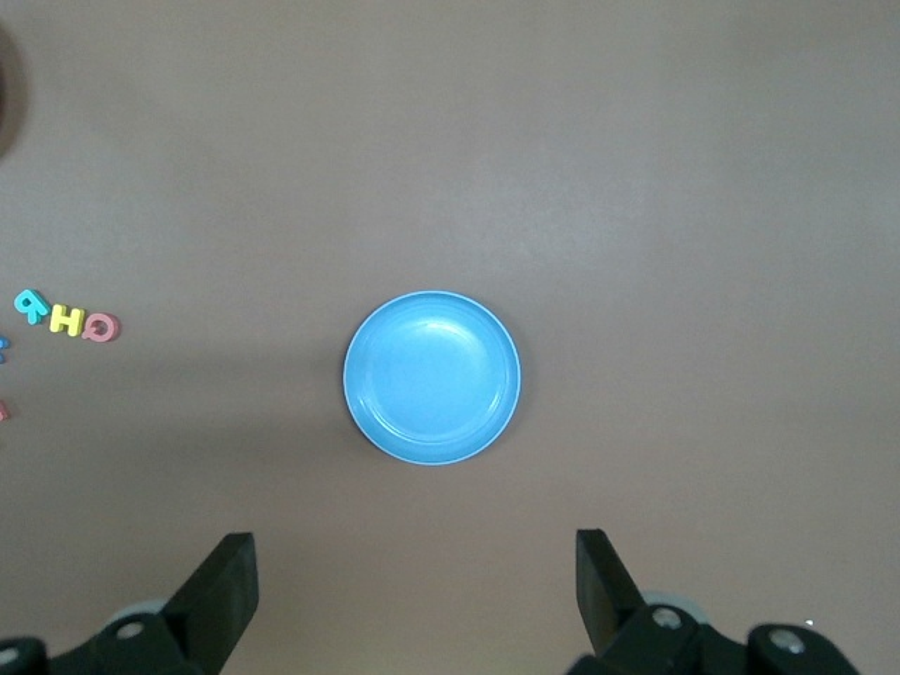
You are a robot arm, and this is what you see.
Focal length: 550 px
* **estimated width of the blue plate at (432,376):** 19.6 centimeters
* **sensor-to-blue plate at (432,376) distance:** 62.5 centimeters
